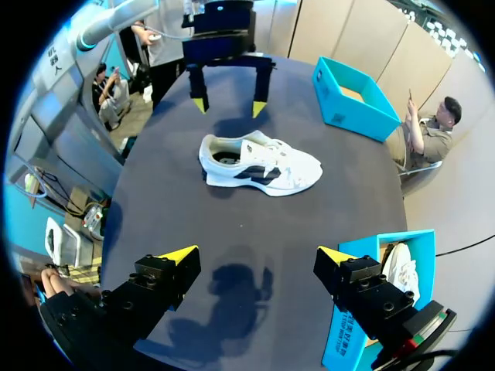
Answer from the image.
Tell me if the shoe located at column 264, row 162 would slide into a 17 centimeters opening without touching the sides.
[a] No
[b] Yes
=> b
Which sits in front relative to the camera, the teal box located at column 372, row 117 or the shoe located at column 264, row 162?
[a] the teal box
[b] the shoe
=> b
